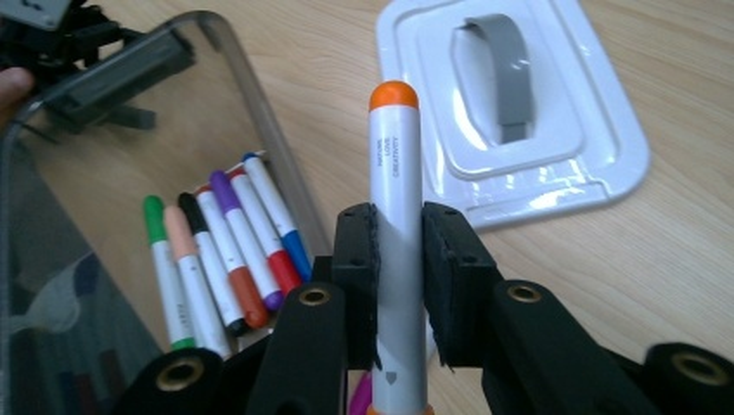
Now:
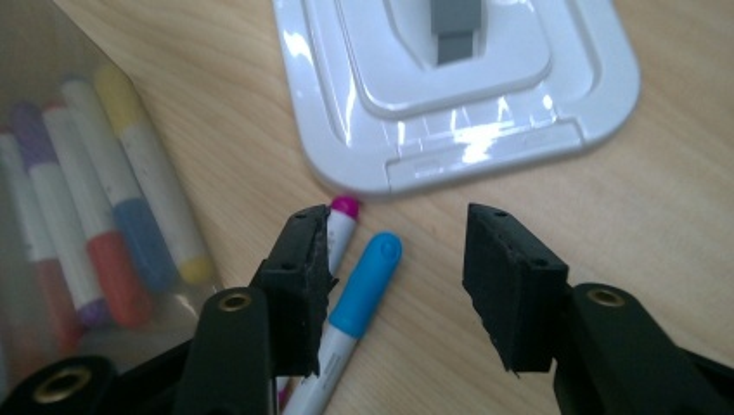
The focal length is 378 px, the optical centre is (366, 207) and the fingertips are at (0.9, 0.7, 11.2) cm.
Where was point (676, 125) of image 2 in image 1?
[681, 186]
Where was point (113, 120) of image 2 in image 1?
[278, 178]
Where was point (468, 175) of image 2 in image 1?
[523, 219]
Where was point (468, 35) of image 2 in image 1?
[523, 124]
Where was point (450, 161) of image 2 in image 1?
[510, 209]
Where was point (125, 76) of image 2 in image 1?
[285, 151]
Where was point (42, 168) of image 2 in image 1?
[233, 212]
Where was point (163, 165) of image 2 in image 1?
[312, 208]
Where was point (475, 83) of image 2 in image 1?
[529, 156]
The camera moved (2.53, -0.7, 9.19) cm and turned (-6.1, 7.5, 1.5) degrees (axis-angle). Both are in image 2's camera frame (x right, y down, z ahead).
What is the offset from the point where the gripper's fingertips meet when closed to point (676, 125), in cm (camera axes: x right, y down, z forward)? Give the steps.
Match in image 1: (681, 186)
Lens distortion: small
Without the rotation = (681, 186) rotated by (6.1, -7.5, -1.5) degrees = (607, 142)
Parallax in x = 607 - 676 = -69 px
Pixels from centre = 607 - 366 = 241 px
Depth = (focal length · move right - pixels from centre · move ahead) / parallax = (378 · 2.53 - 241 · 9.19) / (-69) = (956.34 - 2214.79) / (-69) = -1258.45 / (-69) = 18.2 cm
Right of the camera ≈ 15.1 cm
Down from the camera ≈ -4.0 cm
Offset = (right, down, depth) - fingertips = (15.1, -4.0, 18.2) - (0.9, 0.7, 11.2) = (14.2, -4.7, 7.0) cm
Between the fingers? no
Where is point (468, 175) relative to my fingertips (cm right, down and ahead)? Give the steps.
Match in image 1: (523, 219)
Lens distortion: small
Without the rotation = (523, 219) rotated by (6.1, -7.5, -1.5) degrees = (468, 176)
Parallax in y = 176 - 175 = 1 px, too small to triangulate
Estimated depth ≈ 18.1 cm
Right of the camera = (x - centre x) · depth / focal length = (468 - 366) · 18.1 / 378 = 4.9 cm
Down from the camera = (y - centre y) · depth / focal length = (175 - 207) · 18.1 / 378 = -1.5 cm
Offset = (right, down, depth) - fingertips = (4.9, -1.5, 18.1) - (0.9, 0.7, 11.2) = (4.0, -2.2, 6.9) cm
Between the fingers? no
